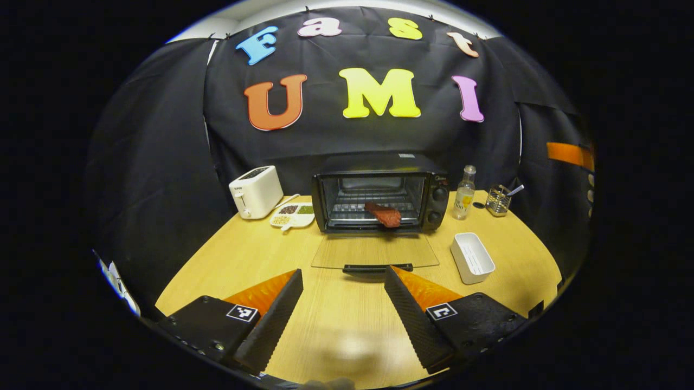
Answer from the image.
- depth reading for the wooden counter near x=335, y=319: 22.4 centimetres
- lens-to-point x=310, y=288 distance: 29.2 centimetres
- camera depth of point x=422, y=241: 39.2 centimetres
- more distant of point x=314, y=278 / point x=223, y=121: Point x=223, y=121
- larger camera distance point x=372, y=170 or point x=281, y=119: Point x=281, y=119
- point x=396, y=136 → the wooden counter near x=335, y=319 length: 69.6 centimetres
